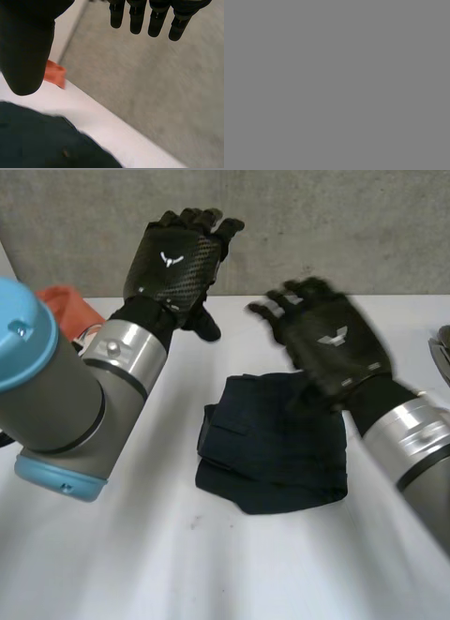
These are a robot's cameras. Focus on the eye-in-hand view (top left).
greater camera distance (the spot at pixel [106, 30], the spot at pixel [218, 65]): The spot at pixel [106, 30].
farthest of the spot at pixel [164, 25] and the spot at pixel [223, 71]: The spot at pixel [164, 25].
the spot at pixel [158, 66] camera range: 66.7 cm.
the spot at pixel [212, 77] z-depth: 56.4 cm.
sensor-to-spot at pixel [117, 110] distance: 74.5 cm.
spatial distance the spot at pixel [106, 30] to the spot at pixel [117, 110]: 47.3 cm.
